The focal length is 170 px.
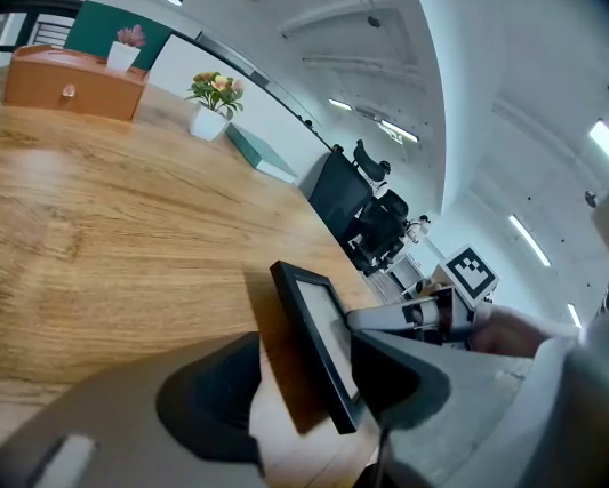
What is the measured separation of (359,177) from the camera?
1.170 meters

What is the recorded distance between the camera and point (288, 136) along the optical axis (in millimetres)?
807

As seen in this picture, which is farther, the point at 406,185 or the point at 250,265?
the point at 406,185

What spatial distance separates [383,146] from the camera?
13.561 ft

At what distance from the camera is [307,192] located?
1166 mm

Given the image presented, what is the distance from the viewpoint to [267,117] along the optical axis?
0.687 metres

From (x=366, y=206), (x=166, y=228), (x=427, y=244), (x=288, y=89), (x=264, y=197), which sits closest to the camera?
(x=166, y=228)

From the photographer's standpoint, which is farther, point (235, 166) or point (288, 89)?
point (288, 89)

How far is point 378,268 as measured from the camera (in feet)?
5.908

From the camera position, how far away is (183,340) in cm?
8.7

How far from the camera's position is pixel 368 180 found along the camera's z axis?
1.252 m

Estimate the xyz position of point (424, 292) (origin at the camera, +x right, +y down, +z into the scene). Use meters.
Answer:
(0.161, 0.064, 0.200)

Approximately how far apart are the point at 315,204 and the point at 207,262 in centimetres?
99.7

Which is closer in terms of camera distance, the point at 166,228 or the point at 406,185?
the point at 166,228

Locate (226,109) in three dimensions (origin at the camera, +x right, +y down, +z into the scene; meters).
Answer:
(-0.167, -0.292, 0.299)

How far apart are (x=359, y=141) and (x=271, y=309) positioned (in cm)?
114.9

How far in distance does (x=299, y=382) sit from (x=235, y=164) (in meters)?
0.399

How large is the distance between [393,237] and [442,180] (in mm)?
1939

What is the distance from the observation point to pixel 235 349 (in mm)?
66

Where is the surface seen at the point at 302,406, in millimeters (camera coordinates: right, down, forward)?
(-2, 125, 102)

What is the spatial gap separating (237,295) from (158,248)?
0.252 ft

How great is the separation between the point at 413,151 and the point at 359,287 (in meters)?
4.899

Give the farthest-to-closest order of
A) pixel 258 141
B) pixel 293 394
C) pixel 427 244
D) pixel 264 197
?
pixel 427 244, pixel 258 141, pixel 264 197, pixel 293 394
